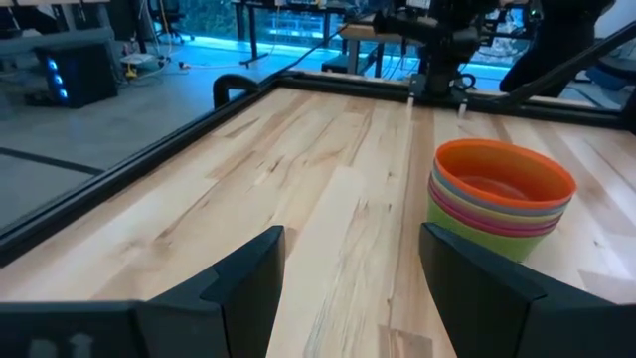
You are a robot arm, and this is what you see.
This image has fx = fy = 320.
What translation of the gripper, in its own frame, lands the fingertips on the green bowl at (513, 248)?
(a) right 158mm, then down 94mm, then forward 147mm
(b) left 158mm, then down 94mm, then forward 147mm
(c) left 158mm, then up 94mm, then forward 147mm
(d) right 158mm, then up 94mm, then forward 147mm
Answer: (a)
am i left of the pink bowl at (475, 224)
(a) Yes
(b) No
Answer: (a)
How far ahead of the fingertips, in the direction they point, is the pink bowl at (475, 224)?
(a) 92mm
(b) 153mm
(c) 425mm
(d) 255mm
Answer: (b)
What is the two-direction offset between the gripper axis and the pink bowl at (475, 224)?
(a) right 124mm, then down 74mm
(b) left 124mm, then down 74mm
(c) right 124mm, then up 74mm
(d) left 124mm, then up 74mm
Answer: (a)
